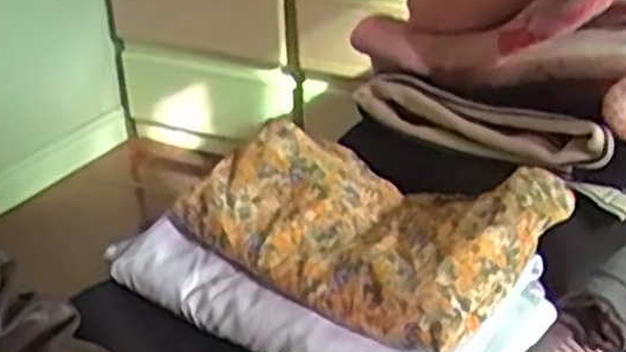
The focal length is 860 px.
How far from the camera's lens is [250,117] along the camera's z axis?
2034 mm

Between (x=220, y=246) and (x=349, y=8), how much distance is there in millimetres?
1279

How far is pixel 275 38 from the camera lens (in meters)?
1.952

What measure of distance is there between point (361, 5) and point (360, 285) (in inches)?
53.28

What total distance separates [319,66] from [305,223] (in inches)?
51.24

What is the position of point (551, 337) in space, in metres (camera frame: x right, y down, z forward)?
(0.180, 0.122, 0.646)

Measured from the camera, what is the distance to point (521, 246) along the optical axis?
0.523m

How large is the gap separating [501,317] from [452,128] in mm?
157

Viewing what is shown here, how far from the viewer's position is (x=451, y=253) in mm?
505

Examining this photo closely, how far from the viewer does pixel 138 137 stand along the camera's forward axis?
7.550 feet

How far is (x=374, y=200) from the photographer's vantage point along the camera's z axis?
602 mm

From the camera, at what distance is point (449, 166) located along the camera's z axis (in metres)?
0.650

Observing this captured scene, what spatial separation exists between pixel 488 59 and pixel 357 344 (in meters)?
0.235

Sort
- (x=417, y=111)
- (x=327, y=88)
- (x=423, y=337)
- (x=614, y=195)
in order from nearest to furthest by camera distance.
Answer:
(x=423, y=337), (x=614, y=195), (x=417, y=111), (x=327, y=88)

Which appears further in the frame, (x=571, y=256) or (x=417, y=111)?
(x=417, y=111)

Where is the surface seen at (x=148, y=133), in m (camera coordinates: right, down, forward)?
(-0.434, -0.111, 2.277)

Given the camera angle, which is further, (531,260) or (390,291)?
(531,260)

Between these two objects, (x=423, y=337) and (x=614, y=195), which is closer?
(x=423, y=337)

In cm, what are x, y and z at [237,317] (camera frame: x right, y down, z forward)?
(-4.7, 8.8, 53.6)

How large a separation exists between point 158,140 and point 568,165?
1771 mm

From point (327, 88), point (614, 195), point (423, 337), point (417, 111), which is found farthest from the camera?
point (327, 88)

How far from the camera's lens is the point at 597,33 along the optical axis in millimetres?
606

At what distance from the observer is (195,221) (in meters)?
0.592
